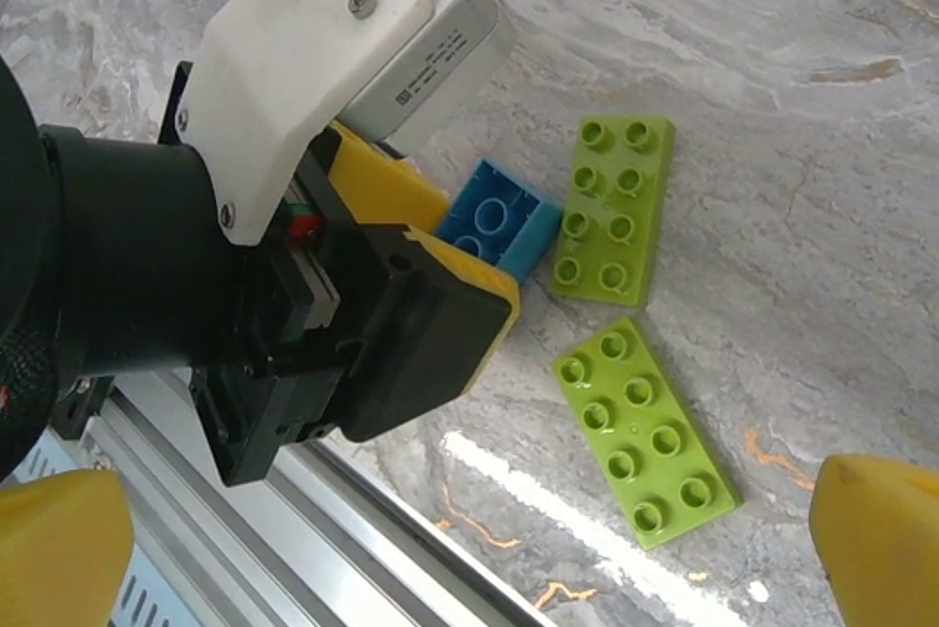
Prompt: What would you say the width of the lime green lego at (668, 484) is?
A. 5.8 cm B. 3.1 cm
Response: B.

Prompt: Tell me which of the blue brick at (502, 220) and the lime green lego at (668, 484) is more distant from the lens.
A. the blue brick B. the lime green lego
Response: A.

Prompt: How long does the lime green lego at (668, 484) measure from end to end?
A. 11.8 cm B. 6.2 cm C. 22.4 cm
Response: B.

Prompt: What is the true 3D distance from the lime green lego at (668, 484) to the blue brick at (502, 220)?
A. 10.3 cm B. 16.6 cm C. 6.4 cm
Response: A.

